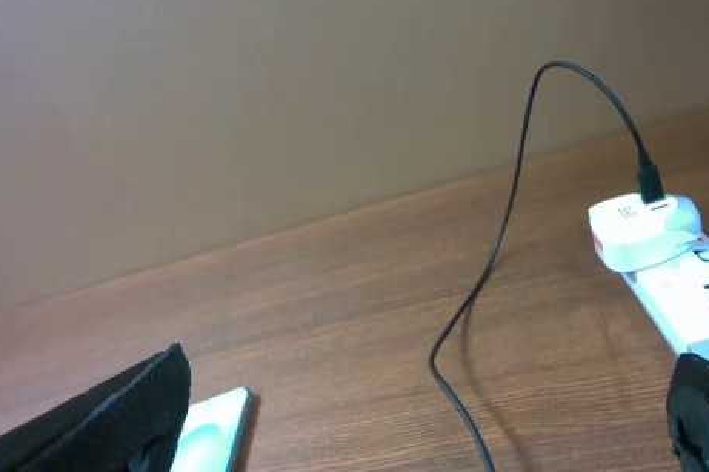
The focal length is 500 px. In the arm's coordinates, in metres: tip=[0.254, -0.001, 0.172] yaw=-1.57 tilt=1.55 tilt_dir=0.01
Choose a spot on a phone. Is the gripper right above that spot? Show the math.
Phone: at (209, 440)
Where the gripper would land: below the picture
Offset right in the picture ≈ -0.223 m
Offset up in the picture ≈ 0.169 m
Picture right, in the arm's axes = (cos(yaw), sin(yaw)) = (cos(-1.57), sin(-1.57)) = (0.001, -1.000)
Picture up, in the arm's axes = (-sin(yaw), cos(yaw)) = (1.000, 0.001)
Move = offset right · picture right + offset up · picture up = -0.223 · (0.001, -1.000) + 0.169 · (1.000, 0.001) = (0.169, 0.223) m
New position = tip + move = (0.254, -0.001) + (0.169, 0.223) = (0.423, 0.222) m
Length of the move = √(0.169² + 0.223²) = 0.280 m
Lined up (within 0.02 m)? 0.280 ≥ 0.02, so no
